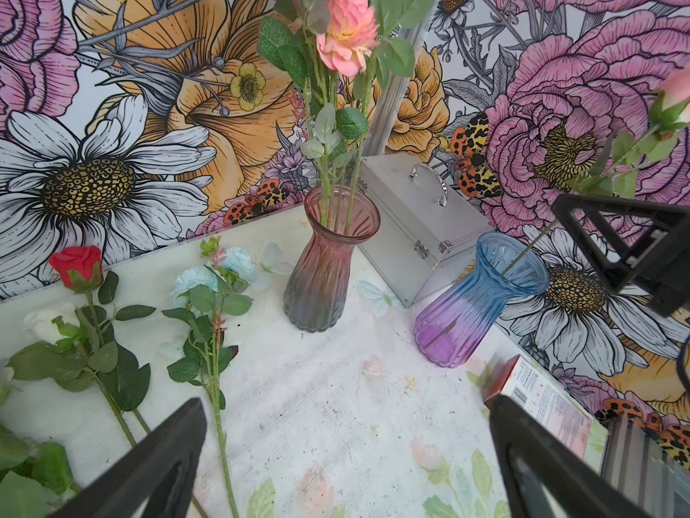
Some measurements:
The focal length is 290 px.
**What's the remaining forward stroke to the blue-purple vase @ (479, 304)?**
27.6 centimeters forward.

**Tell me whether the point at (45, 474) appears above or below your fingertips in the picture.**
Below.

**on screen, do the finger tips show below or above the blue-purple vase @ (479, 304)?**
Below.

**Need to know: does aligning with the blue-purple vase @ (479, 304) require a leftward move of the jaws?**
No

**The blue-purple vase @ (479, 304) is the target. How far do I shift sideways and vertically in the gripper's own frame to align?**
18.4 centimeters right; 16.4 centimeters down.

